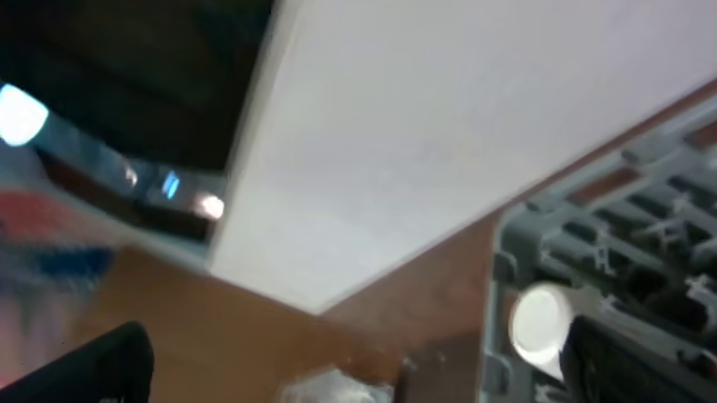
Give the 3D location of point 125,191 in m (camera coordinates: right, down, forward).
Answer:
(-0.572, -0.025, 1.011)

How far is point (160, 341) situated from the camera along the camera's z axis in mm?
1115

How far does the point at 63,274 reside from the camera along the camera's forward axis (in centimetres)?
109.4

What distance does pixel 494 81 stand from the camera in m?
0.432

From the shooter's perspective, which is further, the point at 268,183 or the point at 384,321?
the point at 384,321

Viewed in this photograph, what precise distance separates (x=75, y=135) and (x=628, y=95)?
0.958 metres

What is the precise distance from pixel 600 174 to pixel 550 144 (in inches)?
7.18

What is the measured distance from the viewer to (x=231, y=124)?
2.179 feet

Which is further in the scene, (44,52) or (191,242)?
(191,242)

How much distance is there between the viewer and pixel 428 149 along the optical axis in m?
0.545

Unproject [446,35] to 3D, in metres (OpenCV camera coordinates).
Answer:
(0.085, -0.160, 0.403)

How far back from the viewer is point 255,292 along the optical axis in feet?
4.163

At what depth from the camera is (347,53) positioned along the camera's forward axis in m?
0.450

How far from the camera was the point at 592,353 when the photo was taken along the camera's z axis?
8.5cm

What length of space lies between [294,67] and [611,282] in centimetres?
38.8

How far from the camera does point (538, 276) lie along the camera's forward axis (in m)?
0.389

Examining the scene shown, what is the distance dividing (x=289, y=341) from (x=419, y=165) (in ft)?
2.857

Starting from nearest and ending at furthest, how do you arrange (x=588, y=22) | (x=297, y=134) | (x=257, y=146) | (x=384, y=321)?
(x=588, y=22) → (x=297, y=134) → (x=257, y=146) → (x=384, y=321)

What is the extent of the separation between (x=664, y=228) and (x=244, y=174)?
0.591 m

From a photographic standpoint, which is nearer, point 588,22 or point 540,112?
point 588,22

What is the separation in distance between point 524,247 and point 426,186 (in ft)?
0.765

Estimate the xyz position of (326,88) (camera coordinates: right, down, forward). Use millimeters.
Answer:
(-38, -136, 501)

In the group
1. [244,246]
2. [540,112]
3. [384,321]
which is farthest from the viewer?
[244,246]
